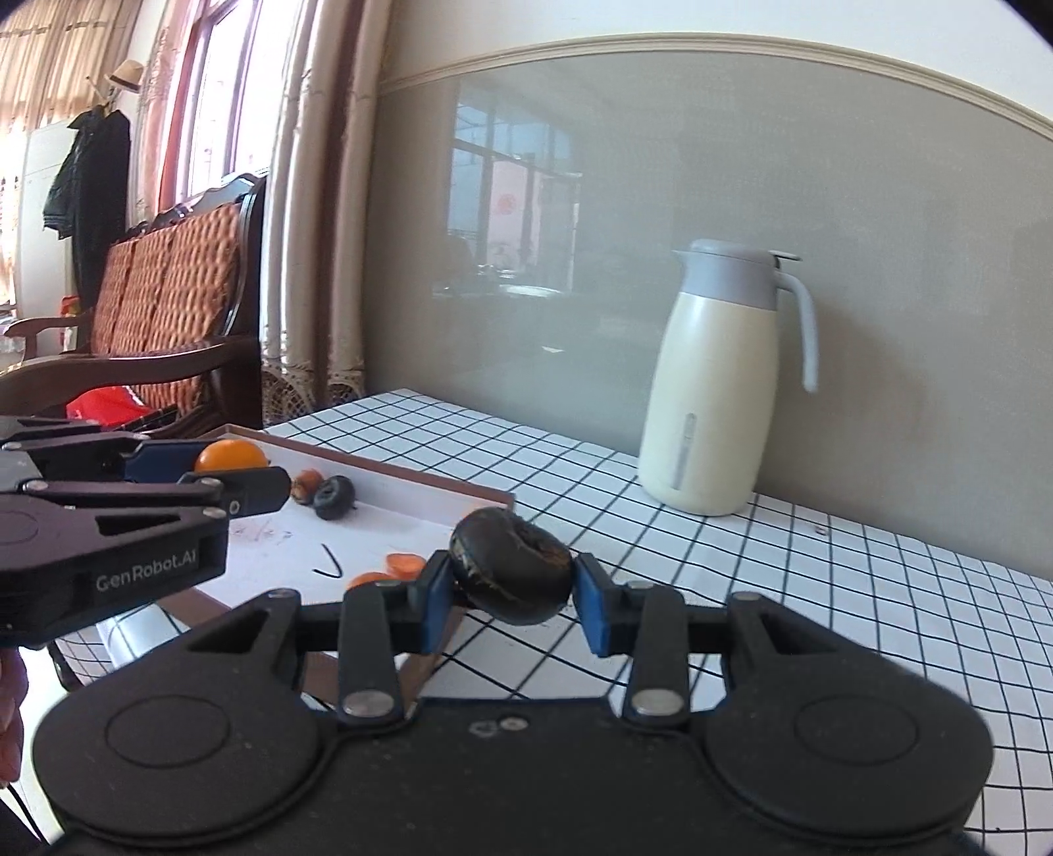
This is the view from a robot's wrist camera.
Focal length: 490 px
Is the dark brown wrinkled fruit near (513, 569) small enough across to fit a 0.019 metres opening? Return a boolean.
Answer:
False
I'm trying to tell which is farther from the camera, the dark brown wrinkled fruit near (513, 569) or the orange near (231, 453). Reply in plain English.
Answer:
From the camera's viewpoint, the farther of the dark brown wrinkled fruit near (513, 569) and the orange near (231, 453) is the orange.
